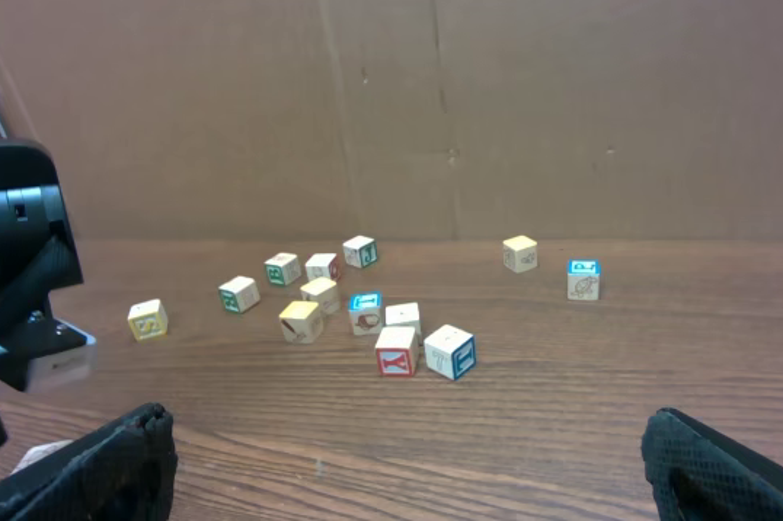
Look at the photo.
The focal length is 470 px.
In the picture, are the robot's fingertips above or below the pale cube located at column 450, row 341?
Below
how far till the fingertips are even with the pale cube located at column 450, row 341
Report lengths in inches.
10.0 inches
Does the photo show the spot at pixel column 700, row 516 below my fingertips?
Yes
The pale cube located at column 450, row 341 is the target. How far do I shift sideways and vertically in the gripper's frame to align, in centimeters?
Right 2.4 centimeters / down 15.4 centimeters
